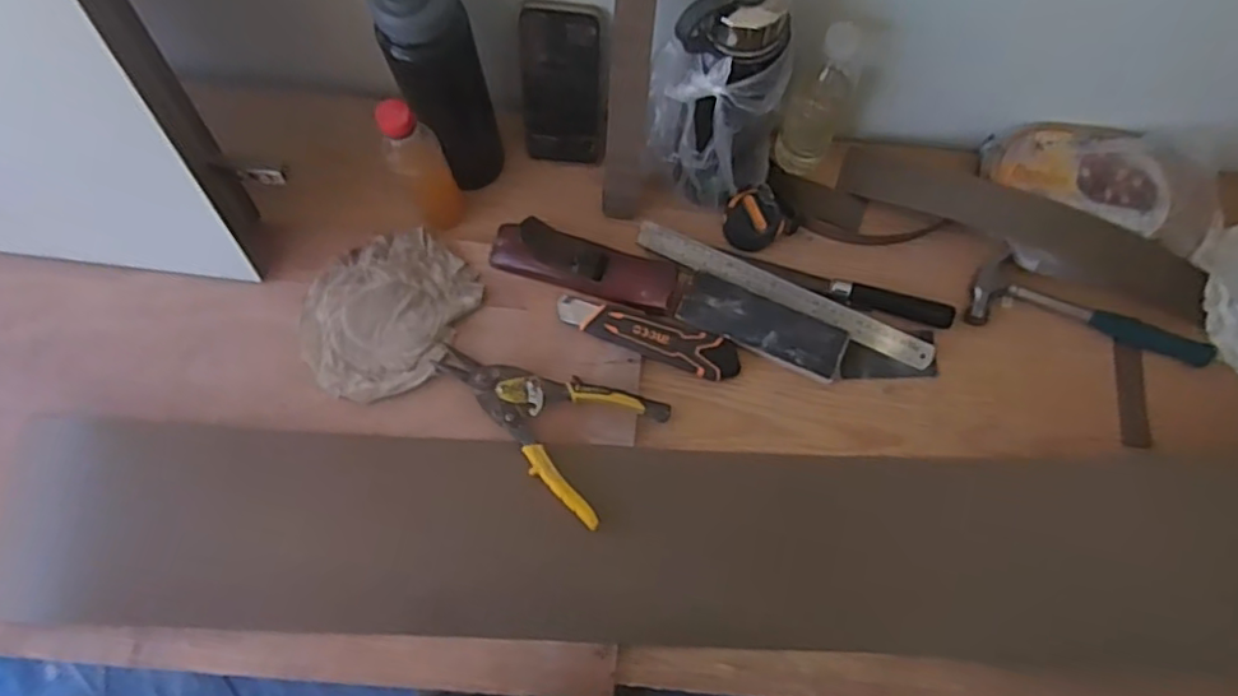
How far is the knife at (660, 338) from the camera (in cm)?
77.5
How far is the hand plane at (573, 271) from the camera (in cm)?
78.5
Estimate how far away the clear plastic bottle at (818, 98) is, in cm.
75.4
